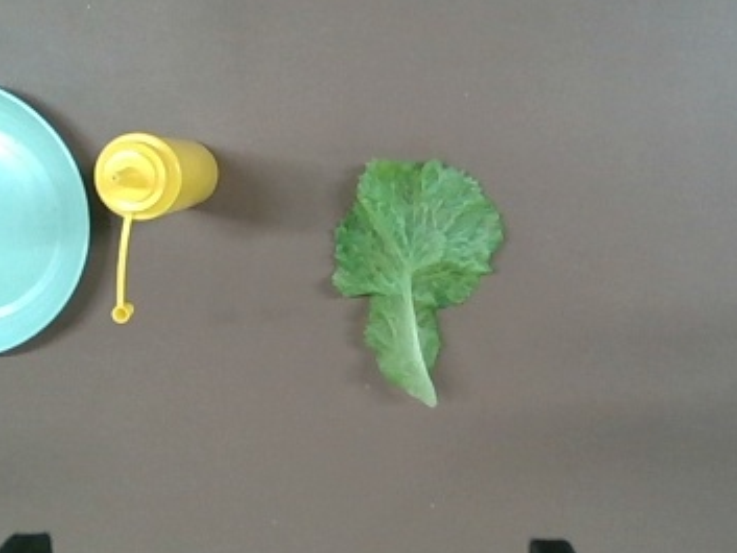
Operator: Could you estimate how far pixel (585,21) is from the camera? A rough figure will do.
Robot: From the viewpoint of this photo, pixel (585,21) is 22 in away.
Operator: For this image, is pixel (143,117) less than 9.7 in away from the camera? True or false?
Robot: false
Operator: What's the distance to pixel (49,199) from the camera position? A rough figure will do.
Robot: Pixel (49,199) sits 22 in from the camera.
